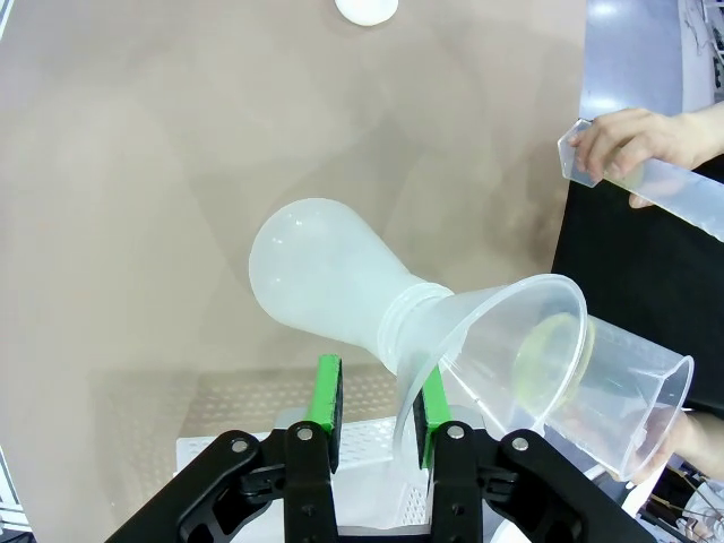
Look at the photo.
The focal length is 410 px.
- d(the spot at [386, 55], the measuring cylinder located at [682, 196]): 265 millimeters
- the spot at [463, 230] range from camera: 394 millimeters
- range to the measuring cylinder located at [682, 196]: 235 millimeters
